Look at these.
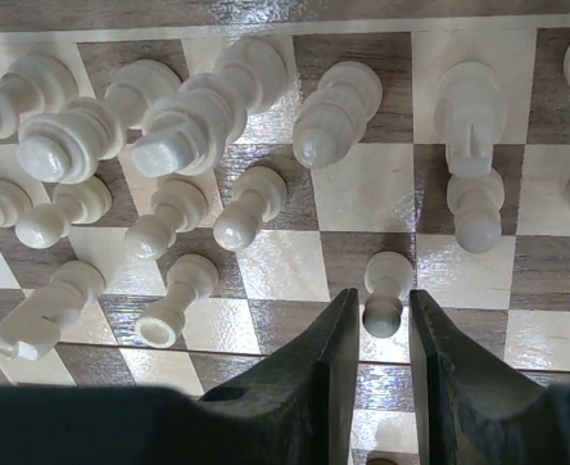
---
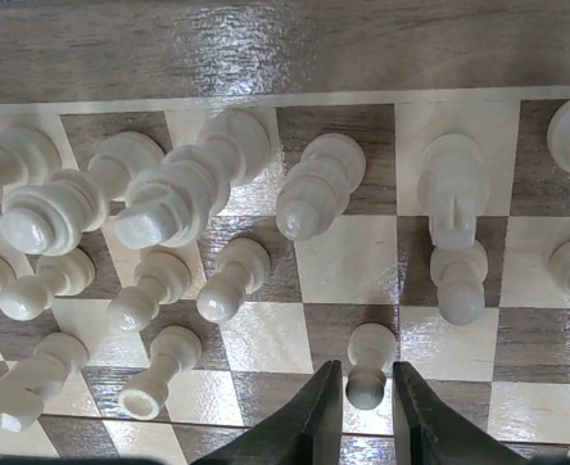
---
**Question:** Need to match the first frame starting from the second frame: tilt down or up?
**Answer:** down

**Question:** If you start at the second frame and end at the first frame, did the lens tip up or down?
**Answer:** down

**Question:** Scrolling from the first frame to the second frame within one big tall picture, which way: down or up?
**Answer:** up

